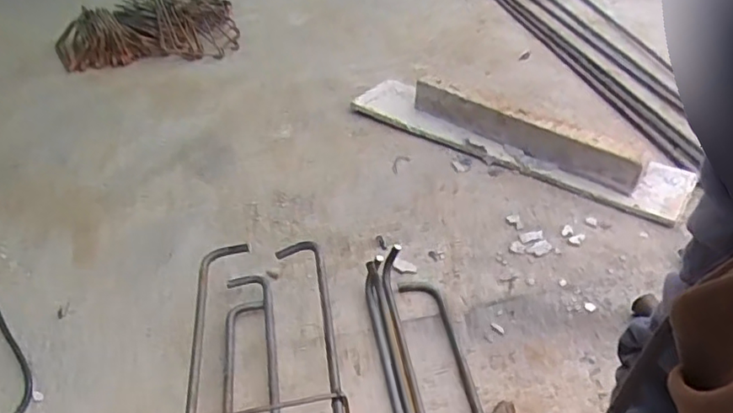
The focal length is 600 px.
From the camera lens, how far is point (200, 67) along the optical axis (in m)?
1.240

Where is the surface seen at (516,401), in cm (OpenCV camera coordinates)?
(15.1, 19.7, 60.2)

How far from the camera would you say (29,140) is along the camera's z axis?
1.021 meters

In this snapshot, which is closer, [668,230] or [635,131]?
[668,230]

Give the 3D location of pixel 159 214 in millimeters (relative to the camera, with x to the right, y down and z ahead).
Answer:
(-297, 11, 855)

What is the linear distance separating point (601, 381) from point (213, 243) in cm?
49.8

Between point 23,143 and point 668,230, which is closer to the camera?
point 668,230

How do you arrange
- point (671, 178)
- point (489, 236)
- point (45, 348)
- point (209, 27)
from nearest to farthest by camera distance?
point (45, 348) → point (489, 236) → point (671, 178) → point (209, 27)

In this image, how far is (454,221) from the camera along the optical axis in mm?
831

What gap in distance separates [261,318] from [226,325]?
0.042 meters

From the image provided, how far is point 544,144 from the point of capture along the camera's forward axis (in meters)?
0.905

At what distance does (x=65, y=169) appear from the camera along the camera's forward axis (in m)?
0.970

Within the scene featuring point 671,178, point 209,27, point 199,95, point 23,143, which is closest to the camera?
point 671,178

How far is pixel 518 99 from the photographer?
1106 mm

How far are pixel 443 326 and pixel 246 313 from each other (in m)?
0.227

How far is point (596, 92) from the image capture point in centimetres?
112.4

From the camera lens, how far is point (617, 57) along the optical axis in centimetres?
122.8

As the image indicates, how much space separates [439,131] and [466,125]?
4.7cm

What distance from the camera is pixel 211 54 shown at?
1.305m

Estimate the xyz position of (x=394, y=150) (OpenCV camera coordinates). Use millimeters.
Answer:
(46, -92, 980)

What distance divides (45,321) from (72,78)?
2.325 feet

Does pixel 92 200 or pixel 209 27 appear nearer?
pixel 92 200

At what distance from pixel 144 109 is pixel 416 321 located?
68.6cm
